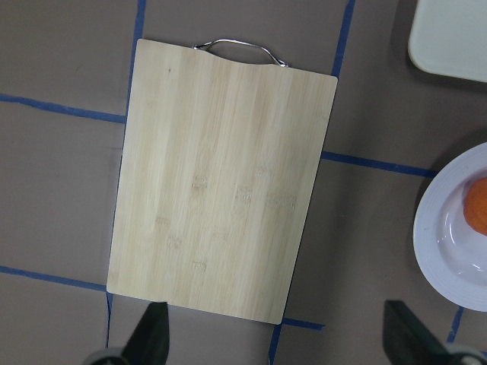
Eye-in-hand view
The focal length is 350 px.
Question: Lateral shift needed to align the end effector with the plate located at [450, 251]? In cm, please. Tell me briefly.
Answer: Approximately 25.0 centimeters right.

Question: Lateral shift needed to align the end effector with the orange? In cm, please. Tell me briefly.
Answer: Approximately 25.2 centimeters right.

Question: In gripper-forward terms, how far away is the plate located at [450, 251] from the tips? In cm, please. Tell me briefly.
Answer: About 29.0 centimeters along the axis.

